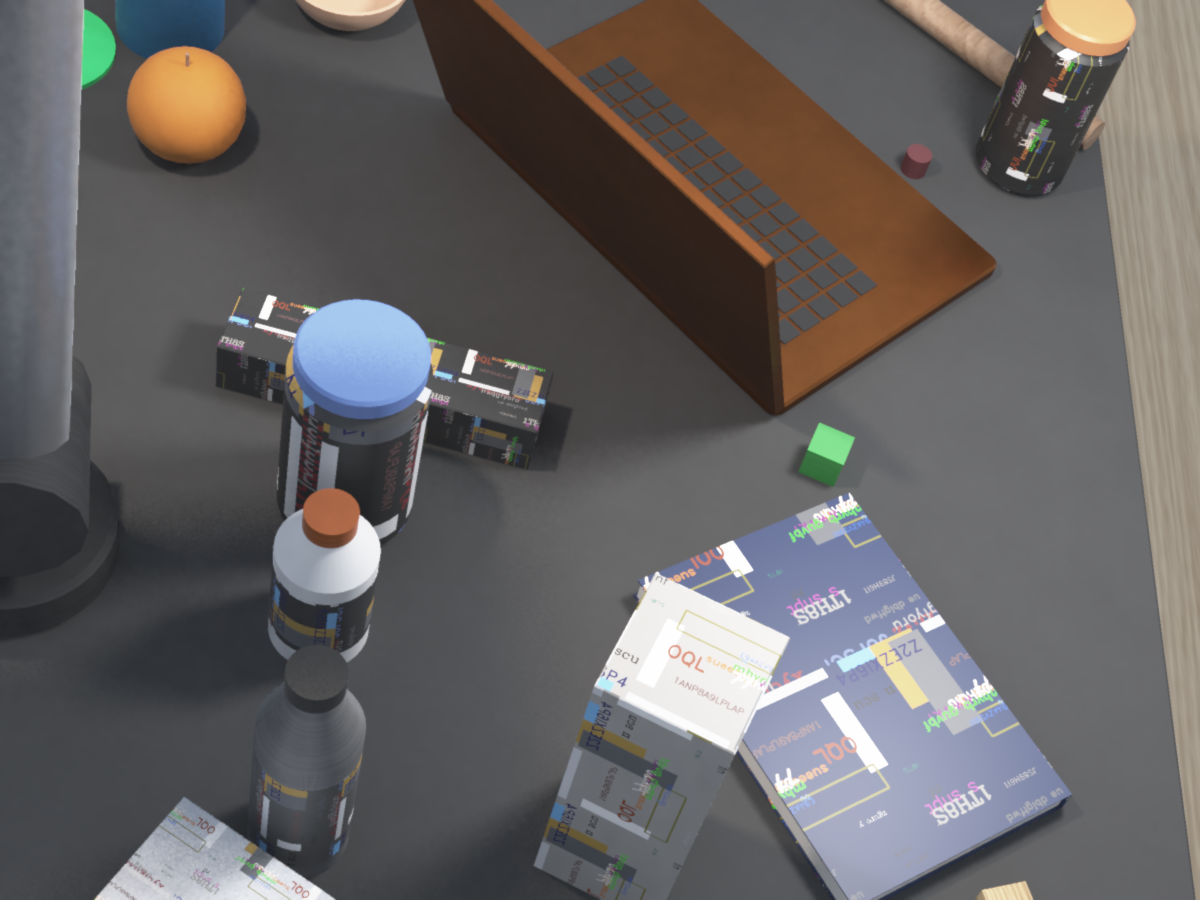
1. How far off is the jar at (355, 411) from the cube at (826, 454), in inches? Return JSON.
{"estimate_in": 13.1}
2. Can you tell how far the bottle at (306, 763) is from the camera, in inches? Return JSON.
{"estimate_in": 38.7}
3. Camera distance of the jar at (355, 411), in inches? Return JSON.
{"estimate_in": 43.1}
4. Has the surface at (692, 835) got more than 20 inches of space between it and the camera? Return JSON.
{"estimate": true}
